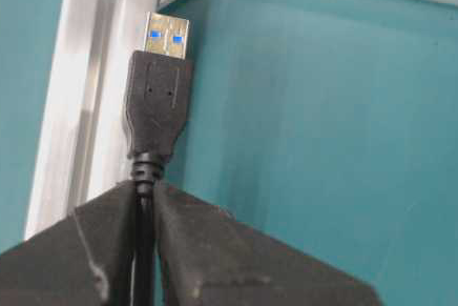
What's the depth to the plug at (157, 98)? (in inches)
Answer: 6.4
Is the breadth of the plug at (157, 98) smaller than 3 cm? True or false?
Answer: true
